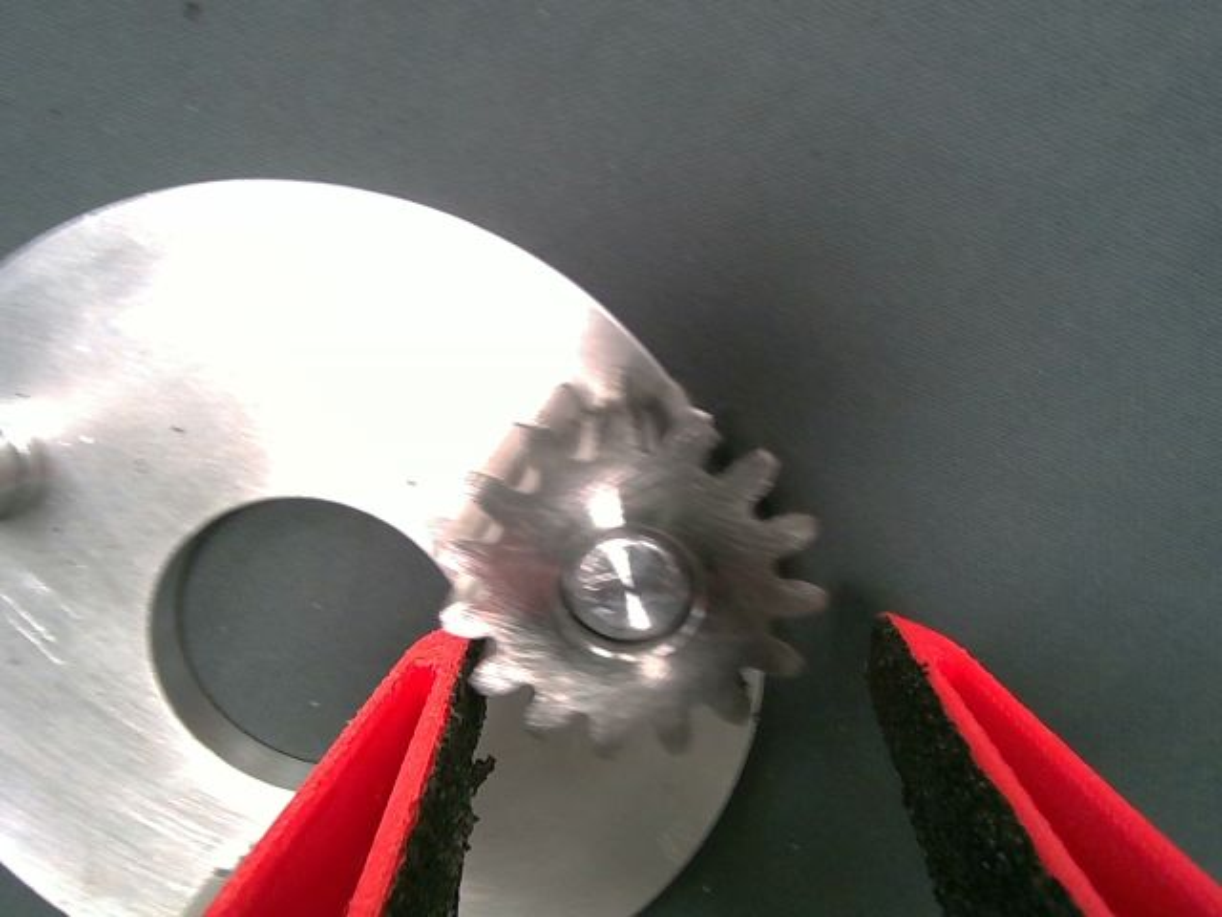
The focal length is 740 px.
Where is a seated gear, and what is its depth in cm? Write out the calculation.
Pixel: (631, 575)
Edge pixels: (494, 537), (797, 616)
Span in pixels = sqrt((797 - 494)^2 + (616 - 537)^2) = 313 px
Real span ≈ 3.6 cm
Distance = focal length * real span / span in pixels = 740 * 3.6 / 313 = 8.5 cm
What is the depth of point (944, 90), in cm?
9.9
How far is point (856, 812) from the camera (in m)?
0.125
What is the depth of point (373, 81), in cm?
9.9
